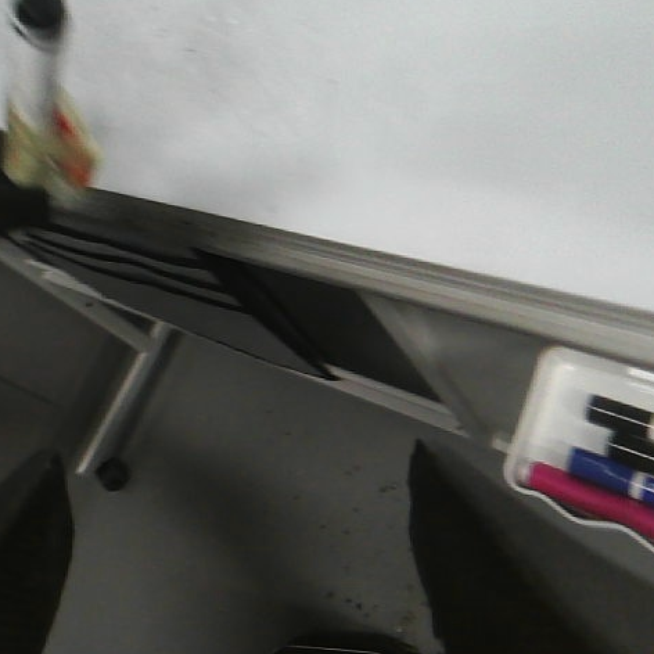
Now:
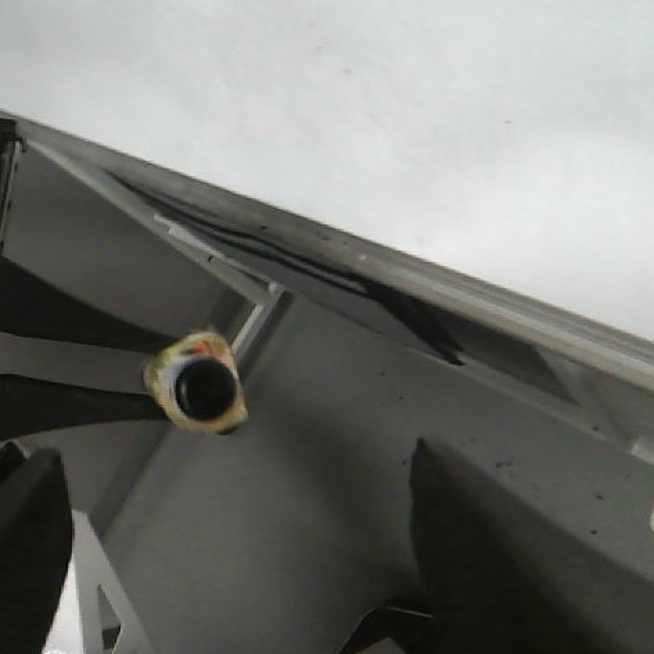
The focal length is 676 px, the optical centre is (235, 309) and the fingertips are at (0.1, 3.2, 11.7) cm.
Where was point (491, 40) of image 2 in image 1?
[312, 9]
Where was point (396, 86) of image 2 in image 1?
[236, 61]
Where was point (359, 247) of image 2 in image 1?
[219, 226]
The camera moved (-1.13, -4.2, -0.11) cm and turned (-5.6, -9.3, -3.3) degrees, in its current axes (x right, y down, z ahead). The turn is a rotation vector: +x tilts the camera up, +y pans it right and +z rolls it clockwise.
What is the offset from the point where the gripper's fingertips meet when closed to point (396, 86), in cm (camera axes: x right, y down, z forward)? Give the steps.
Match in image 1: (236, 61)
Lens distortion: small
Without the rotation = (236, 61) rotated by (5.6, 9.3, 3.3) degrees = (366, -18)
Disparity in y = -18 - 86 = -104 px
Pixels from centre = -18 - 309 = -327 px
Depth = (focal length * move down - pixels from centre * move ahead) / disparity = (676 * (-4.2) - (-327) * (-0.11)) / (-104) = (-2839.2 - 35.97) / (-104) = -2875.17 / (-104) = 27.6 cm
Right of the camera = (x - centre x) * depth / focal length = (396 - 235) * 27.6 / 676 = 6.6 cm
Down from the camera = (y - centre y) * depth / focal length = (86 - 309) * 27.6 / 676 = -9.1 cm
Offset = (right, down, depth) - fingertips = (6.6, -9.1, 27.6) - (0.1, 3.2, 11.7) = (6.5, -12.3, 15.9) cm
Would the fingertips close on that exact spot? no
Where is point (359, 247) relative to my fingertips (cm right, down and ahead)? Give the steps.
Match in image 1: (219, 226)
Lens distortion: small
Without the rotation = (219, 226) rotated by (5.6, 9.3, 3.3) degrees = (337, 159)
Disparity in y = 159 - 247 = -88 px
Pixels from centre = 159 - 309 = -150 px
Depth = (focal length * move down - pixels from centre * move ahead) / disparity = (676 * (-4.2) - (-150) * (-0.11)) / (-88) = (-2839.2 - 16.5) / (-88) = -2855.7 / (-88) = 32.5 cm
Right of the camera = (x - centre x) * depth / focal length = (359 - 235) * 32.5 / 676 = 6.0 cm
Down from the camera = (y - centre y) * depth / focal length = (247 - 309) * 32.5 / 676 = -3.0 cm
Offset = (right, down, depth) - fingertips = (6.0, -3.0, 32.5) - (0.1, 3.2, 11.7) = (5.9, -6.2, 20.8) cm
Would the fingertips close on that exact spot? no
